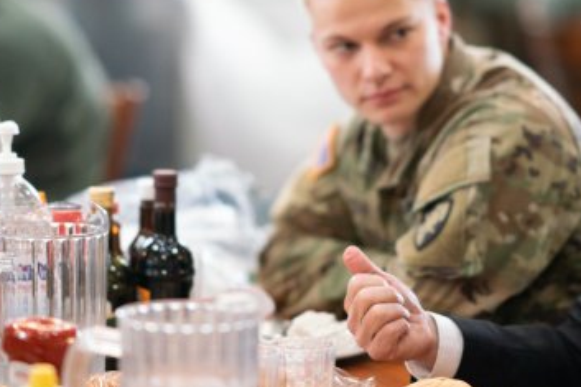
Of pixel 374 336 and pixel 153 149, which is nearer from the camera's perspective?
pixel 374 336

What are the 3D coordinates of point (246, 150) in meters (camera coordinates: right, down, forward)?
(-0.18, -0.18, 6.58)

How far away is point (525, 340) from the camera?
2.51 meters

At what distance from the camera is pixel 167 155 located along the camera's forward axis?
7.22m

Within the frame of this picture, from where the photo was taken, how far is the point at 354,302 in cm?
231

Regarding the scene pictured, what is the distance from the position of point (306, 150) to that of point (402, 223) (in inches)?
127

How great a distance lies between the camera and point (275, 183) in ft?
21.2

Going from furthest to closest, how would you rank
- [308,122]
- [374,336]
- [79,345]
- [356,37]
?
[308,122] → [356,37] → [374,336] → [79,345]

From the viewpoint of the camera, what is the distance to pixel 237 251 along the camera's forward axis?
325 cm

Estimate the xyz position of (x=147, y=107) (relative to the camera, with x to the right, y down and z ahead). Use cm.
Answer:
(-65, -39, 727)

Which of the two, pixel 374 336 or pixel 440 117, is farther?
pixel 440 117

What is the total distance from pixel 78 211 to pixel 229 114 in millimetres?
4157

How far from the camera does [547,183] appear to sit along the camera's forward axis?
283cm

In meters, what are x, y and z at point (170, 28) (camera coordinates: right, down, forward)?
(-0.55, -0.75, 7.22)

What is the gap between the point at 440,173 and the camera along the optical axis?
2.86 m

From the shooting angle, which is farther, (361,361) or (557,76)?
(557,76)

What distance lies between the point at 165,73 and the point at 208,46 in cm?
47

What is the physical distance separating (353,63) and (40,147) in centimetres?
223

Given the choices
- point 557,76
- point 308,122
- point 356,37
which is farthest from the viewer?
point 557,76

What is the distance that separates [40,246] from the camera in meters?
2.40

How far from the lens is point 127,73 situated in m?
7.47

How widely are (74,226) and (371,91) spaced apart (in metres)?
0.73

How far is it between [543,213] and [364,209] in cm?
46
